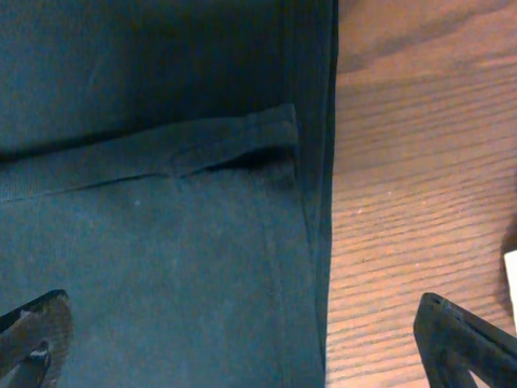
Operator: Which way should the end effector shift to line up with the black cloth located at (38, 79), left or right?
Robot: left
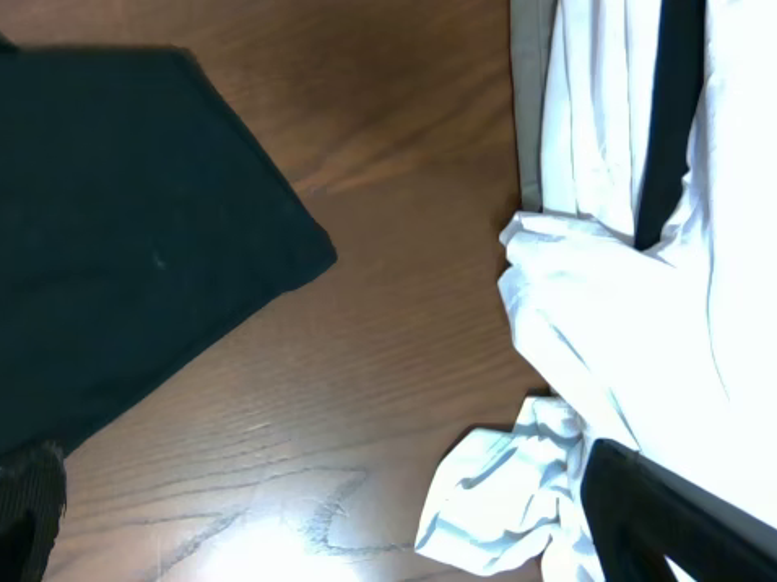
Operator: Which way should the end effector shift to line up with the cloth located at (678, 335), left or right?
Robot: right
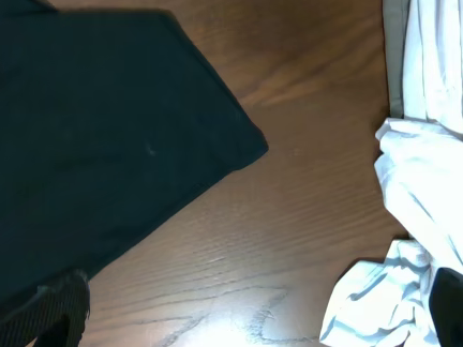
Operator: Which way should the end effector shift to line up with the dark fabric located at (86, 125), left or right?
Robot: left
